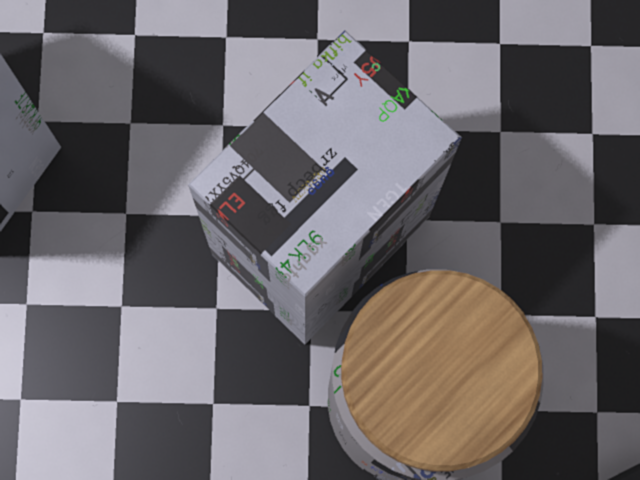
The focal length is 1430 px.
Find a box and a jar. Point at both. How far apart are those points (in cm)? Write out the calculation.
Box: pixel (324, 185), depth ≈ 57.7 cm
Jar: pixel (434, 378), depth ≈ 57.2 cm
Offset in the image plane ≈ 8.9 cm
Depth offset = 57.7 - 57.2 = 0.5 cm
Total distance = √(offset in the image plane² + depth offset²) = √(8.9² + 0.5²) = 8.9 cm
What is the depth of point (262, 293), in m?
0.69
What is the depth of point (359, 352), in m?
0.57
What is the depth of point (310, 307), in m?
0.61
